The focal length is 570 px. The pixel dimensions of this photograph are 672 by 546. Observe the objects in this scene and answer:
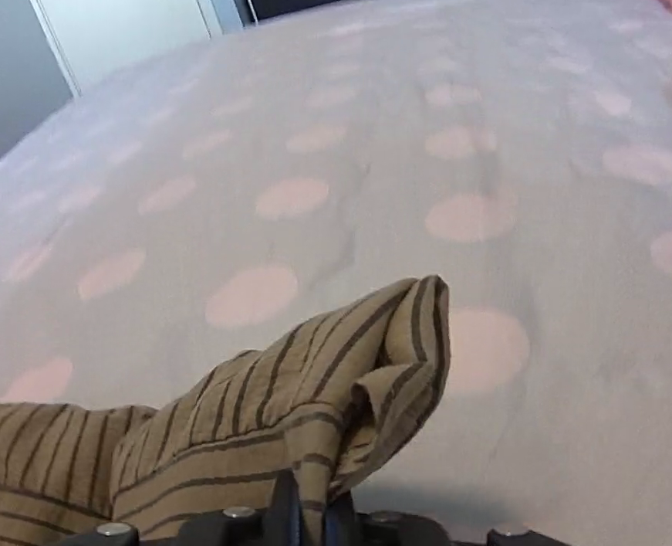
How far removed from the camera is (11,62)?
2201 mm

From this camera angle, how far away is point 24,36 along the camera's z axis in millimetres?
2269

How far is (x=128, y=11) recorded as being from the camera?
2.284 meters

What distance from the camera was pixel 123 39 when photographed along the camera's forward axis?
2.367 m

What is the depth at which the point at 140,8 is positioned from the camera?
2275mm

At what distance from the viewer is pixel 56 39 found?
93.30 inches

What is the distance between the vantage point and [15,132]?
2.218 metres

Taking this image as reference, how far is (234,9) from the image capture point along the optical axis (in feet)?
7.545
